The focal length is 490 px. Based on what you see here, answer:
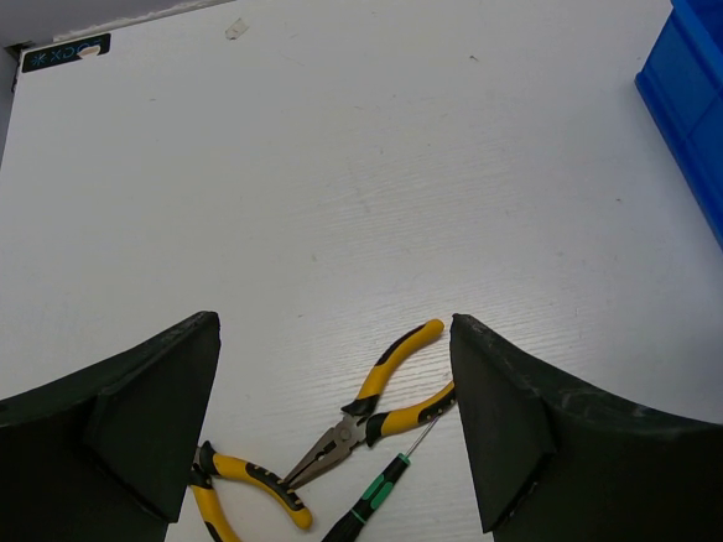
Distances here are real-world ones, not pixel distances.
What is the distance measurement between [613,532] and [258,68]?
0.535 metres

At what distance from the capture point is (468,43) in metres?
0.490

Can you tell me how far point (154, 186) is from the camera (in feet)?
1.537

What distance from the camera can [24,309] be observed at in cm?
43.1

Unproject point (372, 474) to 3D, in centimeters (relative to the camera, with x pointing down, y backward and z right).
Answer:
(14.3, -34.0, 0.7)

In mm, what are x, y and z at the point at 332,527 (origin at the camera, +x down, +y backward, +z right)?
(171, -323, -19)

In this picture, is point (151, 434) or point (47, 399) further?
point (151, 434)

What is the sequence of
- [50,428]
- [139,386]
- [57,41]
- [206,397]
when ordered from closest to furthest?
[50,428]
[139,386]
[206,397]
[57,41]

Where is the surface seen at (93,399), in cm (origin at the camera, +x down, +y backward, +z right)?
(2.2, -8.0, -4.5)

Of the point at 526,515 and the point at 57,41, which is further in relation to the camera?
the point at 57,41

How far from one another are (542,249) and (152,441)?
1.149 ft

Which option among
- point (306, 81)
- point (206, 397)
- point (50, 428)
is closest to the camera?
point (50, 428)

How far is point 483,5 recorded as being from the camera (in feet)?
1.670

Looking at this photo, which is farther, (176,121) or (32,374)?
(176,121)

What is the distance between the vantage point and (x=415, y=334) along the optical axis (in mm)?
363

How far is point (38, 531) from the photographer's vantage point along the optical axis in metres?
0.068

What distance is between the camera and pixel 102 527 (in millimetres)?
82

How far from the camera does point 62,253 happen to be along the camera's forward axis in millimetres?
451

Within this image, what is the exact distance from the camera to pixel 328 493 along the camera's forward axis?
0.339 meters

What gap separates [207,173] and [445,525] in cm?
36.2

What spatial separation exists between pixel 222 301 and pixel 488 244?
22.6cm

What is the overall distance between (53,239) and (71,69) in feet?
0.756

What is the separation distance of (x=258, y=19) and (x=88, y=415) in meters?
0.567
